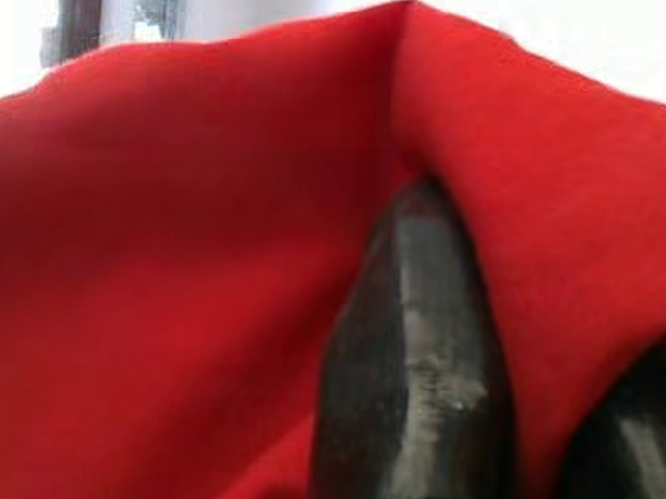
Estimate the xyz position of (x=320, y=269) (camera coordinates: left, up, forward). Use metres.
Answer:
(0.002, -0.003, 0.094)

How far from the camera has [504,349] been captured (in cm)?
5.6

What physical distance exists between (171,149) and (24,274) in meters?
0.025

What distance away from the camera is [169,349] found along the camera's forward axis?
0.287 feet

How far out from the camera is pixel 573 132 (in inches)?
2.44

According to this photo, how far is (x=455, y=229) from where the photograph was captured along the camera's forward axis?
64mm

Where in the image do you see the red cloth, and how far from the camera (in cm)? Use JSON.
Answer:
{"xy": [595, 197], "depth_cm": 5.7}

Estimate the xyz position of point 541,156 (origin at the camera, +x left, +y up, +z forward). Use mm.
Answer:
(-19, 9, 61)

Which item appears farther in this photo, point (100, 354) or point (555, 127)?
point (100, 354)

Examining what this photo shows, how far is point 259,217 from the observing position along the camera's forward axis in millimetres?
95

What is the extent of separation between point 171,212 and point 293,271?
18 millimetres

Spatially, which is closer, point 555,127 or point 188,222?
point 555,127

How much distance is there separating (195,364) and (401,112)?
40 millimetres

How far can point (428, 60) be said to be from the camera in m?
0.080

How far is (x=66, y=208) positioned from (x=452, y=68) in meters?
0.053

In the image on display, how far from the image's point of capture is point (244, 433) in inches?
3.27

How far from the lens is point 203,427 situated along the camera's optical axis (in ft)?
0.271
